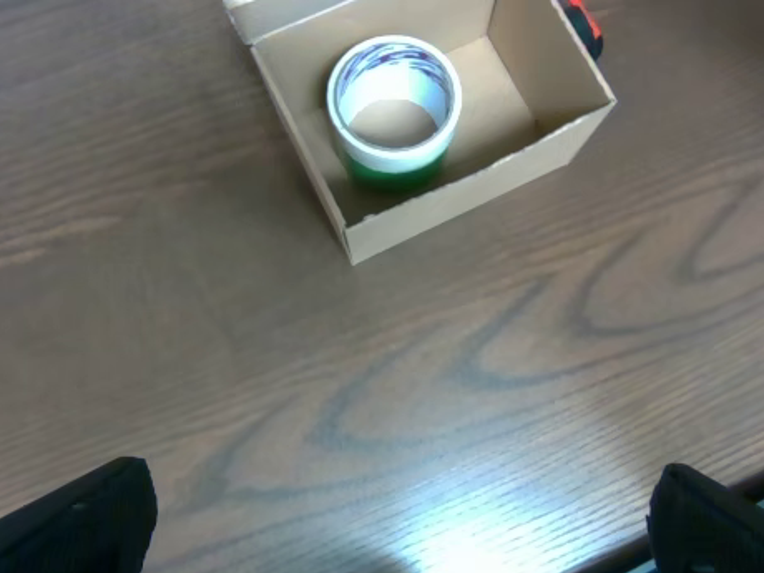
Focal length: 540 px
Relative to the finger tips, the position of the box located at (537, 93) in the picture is higher.
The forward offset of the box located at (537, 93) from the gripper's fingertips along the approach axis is 37 centimeters.
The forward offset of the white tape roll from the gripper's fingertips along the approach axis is 35 centimeters.
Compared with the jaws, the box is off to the right.
